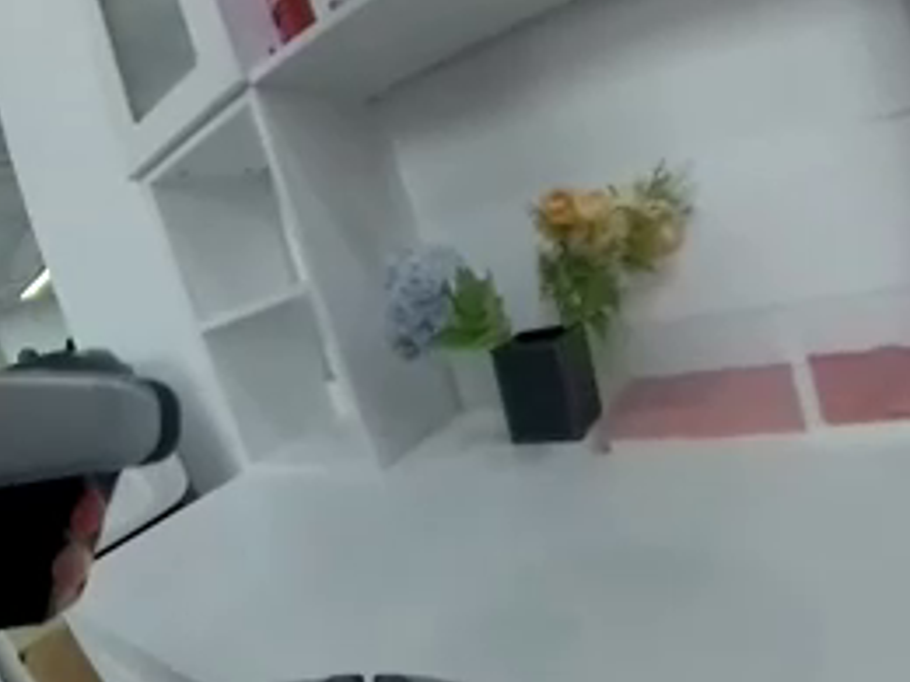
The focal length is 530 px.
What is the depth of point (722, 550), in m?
0.316
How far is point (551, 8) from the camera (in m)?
0.539
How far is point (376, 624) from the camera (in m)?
0.370
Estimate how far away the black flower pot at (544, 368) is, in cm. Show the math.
Actual span ≈ 10.1 cm
Edge pixels: (503, 395), (592, 376)
Span in the image = √((592 - 503)² + (395 - 376)²) = 91 px
Distance = focal length × actual span / span in the image = 530 × 10.1 / 91 = 58.8 cm
